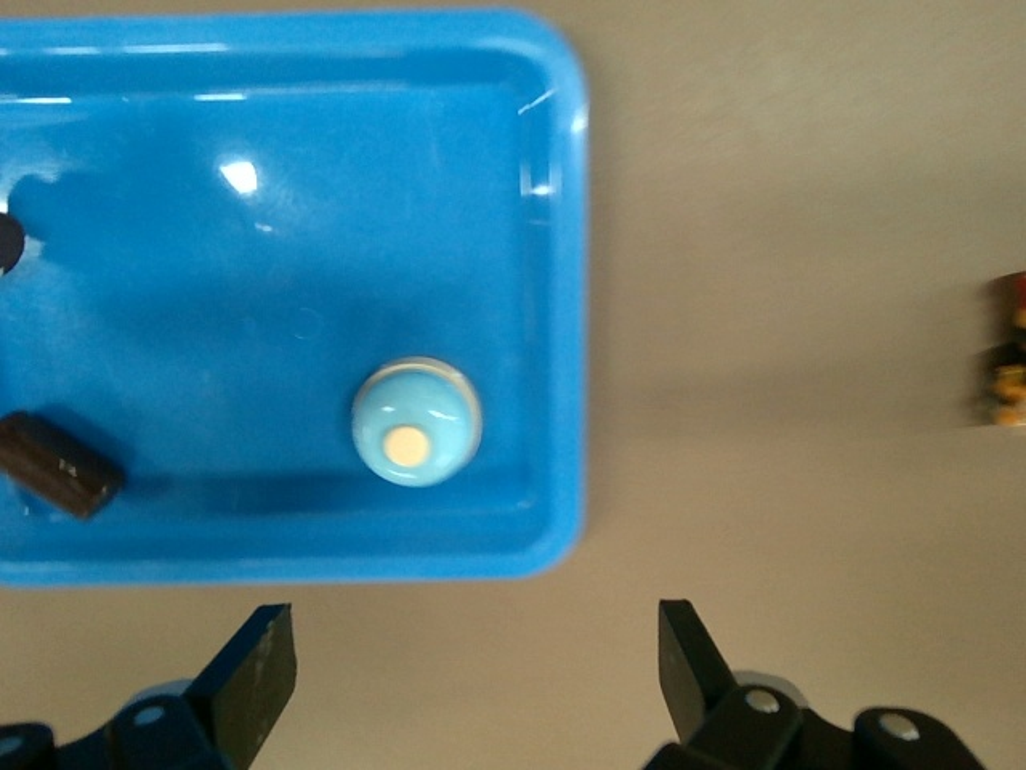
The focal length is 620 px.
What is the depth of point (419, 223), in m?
0.297
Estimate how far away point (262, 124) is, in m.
0.284
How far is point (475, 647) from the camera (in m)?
0.372
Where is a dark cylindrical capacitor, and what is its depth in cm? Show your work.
Location: (61, 462)
Endpoints: (35, 494), (72, 435)
Apparent span = √((72 - 35)² + (494 - 435)²) = 70 px
Real span ≈ 3.3 cm
Depth = focal length × real span / apparent span = 620 × 3.3 / 70 = 29.2 cm
